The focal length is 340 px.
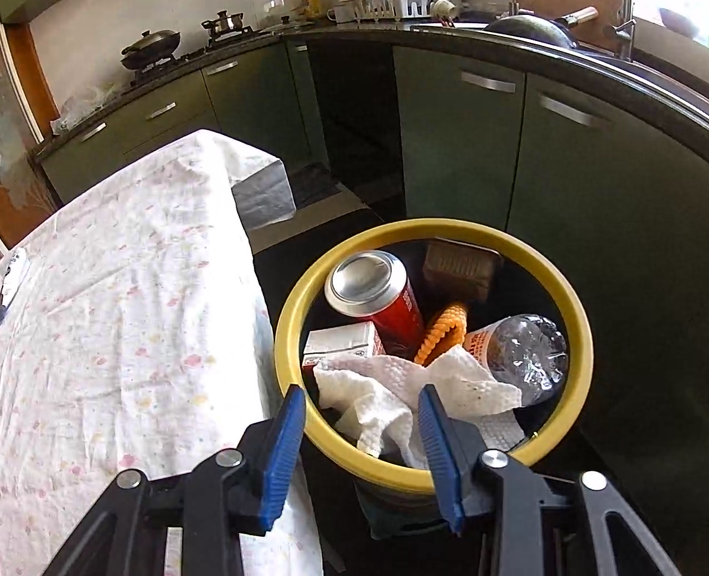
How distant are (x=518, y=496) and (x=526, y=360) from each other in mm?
159

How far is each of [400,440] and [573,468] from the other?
2.459 ft

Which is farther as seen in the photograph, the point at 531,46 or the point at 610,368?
the point at 610,368

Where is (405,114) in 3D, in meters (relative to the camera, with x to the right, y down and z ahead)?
(0.129, -0.446, 0.788)

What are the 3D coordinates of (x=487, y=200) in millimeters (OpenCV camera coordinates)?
(282, -190, 674)

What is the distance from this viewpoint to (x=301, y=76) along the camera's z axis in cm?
128.1

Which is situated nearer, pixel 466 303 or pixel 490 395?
pixel 490 395

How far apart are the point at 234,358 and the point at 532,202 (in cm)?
57.5

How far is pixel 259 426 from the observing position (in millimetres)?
94

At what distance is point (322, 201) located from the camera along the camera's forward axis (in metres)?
1.54

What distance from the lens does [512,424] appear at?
20.2 centimetres

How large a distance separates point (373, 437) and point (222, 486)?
13.3 centimetres

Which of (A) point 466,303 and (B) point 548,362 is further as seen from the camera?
(A) point 466,303

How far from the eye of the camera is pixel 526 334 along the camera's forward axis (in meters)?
0.20

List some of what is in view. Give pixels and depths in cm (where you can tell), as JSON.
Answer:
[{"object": "yellow-rimmed bin", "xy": [583, 346], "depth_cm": 19.5}, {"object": "small carton", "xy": [341, 344], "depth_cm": 24.3}, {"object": "brown tray", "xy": [461, 272], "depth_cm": 26.0}, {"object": "red can", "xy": [376, 302], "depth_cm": 24.7}, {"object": "clear bottle", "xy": [524, 348]}]

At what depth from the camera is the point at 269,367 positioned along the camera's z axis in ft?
0.78

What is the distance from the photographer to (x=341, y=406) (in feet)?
0.69

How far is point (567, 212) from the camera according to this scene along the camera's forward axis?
19.07 inches
